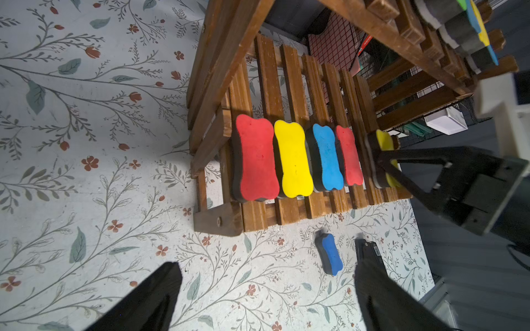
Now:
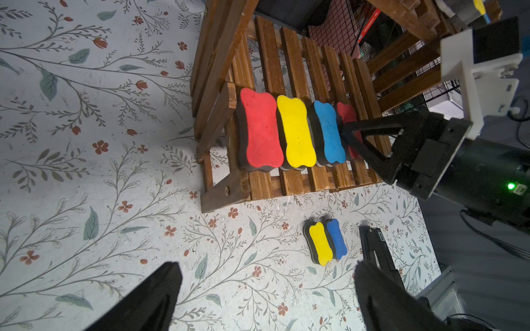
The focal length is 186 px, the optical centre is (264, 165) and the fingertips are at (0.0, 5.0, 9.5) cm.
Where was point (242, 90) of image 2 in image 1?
[238, 116]
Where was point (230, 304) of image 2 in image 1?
[222, 326]
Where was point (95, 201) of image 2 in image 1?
[82, 221]
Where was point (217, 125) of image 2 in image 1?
[212, 148]
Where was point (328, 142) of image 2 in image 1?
[326, 168]
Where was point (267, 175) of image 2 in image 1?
[261, 204]
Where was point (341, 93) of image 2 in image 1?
[340, 113]
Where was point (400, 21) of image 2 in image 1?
[403, 54]
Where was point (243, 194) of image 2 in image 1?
[235, 232]
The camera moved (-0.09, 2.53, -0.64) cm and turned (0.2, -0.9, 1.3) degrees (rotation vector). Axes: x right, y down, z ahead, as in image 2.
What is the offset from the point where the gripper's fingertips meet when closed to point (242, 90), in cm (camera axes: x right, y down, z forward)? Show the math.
Match in image 1: (238, 116)
Lens distortion: small
With the camera's turn undone = (238, 116) rotated by (-0.2, 0.9, -1.3) degrees = (240, 117)
Parallax in y = 117 - 90 = 27 px
Pixels from centre = 117 - 165 = -48 px
Depth = (focal length * move down - pixels from centre * move ahead) / parallax = (186 * 2.53 - (-48) * (-0.64)) / 27 = (470.58 - 30.72) / 27 = 439.86 / 27 = 16.3 cm
Right of the camera ~ -1.9 cm
Down from the camera ~ -6.2 cm
From the fingertips = (right, down, depth) - fingertips = (-1.9, -6.2, 16.3) - (0.0, 5.0, 9.5) = (-1.9, -11.2, 6.8) cm
Between the fingers? no
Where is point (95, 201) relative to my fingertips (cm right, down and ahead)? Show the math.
Match in image 1: (82, 221)
Lens distortion: small
With the camera's turn undone = (82, 221) rotated by (-0.2, 0.9, -1.3) degrees = (89, 225)
Parallax in y = 225 - 201 = 24 px
Pixels from centre = 225 - 165 = 60 px
Depth = (focal length * move down - pixels from centre * move ahead) / parallax = (186 * 2.53 - 60 * (-0.64)) / 24 = (470.58 - (-38.4)) / 24 = 508.98 / 24 = 21.2 cm
Right of the camera ~ -19.4 cm
Down from the camera ~ 3.8 cm
From the fingertips = (right, down, depth) - fingertips = (-19.4, 3.8, 21.2) - (0.0, 5.0, 9.5) = (-19.4, -1.2, 11.7) cm
Between the fingers? no
